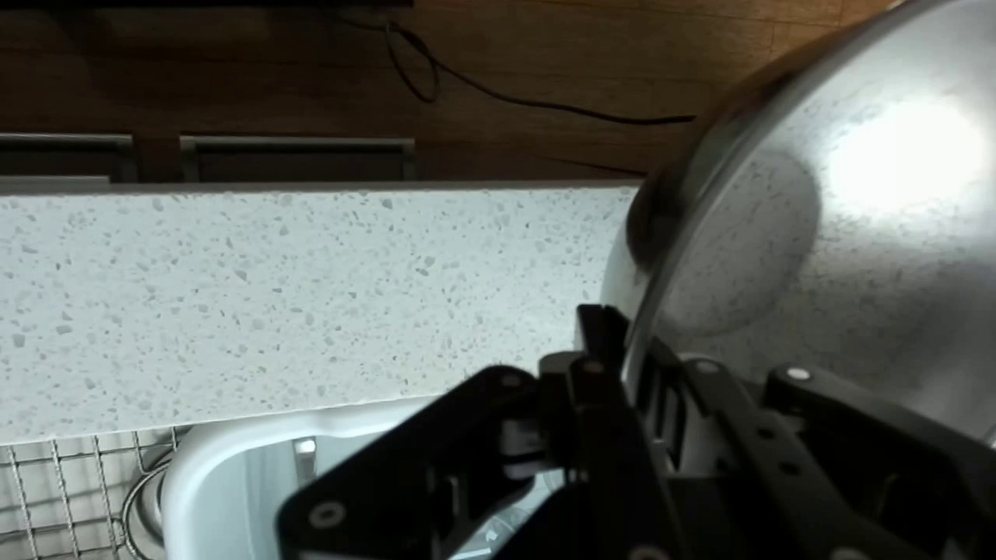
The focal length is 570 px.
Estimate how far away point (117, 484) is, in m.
0.452
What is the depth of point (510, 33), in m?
1.095
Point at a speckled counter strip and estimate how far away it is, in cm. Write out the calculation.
Position in the image: (310, 310)
Edges: (314, 192), (319, 406)
Size in the image = sqrt((319 - 314)^2 + (406 - 192)^2) = 214 px
Actual size ≈ 9.6 cm
Depth = focal length * actual size / size in the image = 570 * 9.6 / 214 = 25.6 cm
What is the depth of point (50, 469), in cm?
44.0
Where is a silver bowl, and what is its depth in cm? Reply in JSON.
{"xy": [857, 257], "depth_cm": 21.1}
